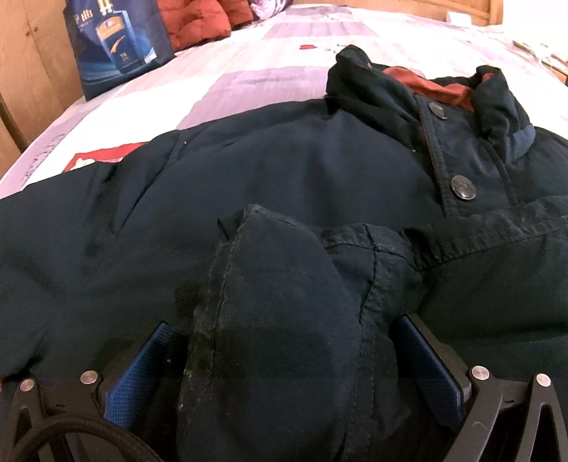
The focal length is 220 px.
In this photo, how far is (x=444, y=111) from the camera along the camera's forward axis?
0.465ft

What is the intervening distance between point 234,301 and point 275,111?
16.2 cm

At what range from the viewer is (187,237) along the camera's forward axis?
0.118 metres

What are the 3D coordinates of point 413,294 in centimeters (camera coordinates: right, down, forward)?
(6.1, 2.6, 9.2)

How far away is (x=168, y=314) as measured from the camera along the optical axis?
98 mm

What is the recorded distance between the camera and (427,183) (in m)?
0.121

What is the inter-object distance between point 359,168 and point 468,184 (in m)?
0.076

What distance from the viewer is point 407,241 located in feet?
0.328

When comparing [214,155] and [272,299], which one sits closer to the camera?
[272,299]

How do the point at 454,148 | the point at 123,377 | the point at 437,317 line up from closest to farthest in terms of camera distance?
the point at 123,377
the point at 437,317
the point at 454,148

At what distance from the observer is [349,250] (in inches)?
3.53

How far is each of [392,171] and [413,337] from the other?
0.320 feet

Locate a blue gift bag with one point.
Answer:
[117, 42]

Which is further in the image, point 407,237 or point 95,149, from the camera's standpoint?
point 95,149

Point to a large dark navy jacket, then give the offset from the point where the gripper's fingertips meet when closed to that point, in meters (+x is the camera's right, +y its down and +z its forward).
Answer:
(284, 170), offset (0.001, -0.075, 0.004)

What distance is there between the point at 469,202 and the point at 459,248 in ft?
0.135

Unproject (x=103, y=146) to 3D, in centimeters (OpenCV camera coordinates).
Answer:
(-24.3, -12.5, 22.5)

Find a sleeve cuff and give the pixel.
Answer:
(294,291)

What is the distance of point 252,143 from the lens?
0.489 feet

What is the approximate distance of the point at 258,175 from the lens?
0.135 metres

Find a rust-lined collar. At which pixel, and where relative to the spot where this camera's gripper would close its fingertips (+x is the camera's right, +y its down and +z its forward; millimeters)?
[436,87], offset (156, -187, 24)
